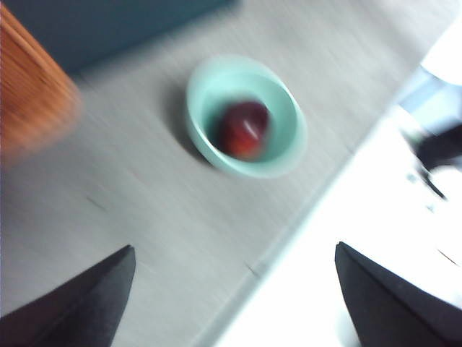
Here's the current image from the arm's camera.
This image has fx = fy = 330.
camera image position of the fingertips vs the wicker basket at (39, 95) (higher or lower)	lower
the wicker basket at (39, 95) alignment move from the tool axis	147 mm to the left; 40 mm up
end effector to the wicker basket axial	144 mm
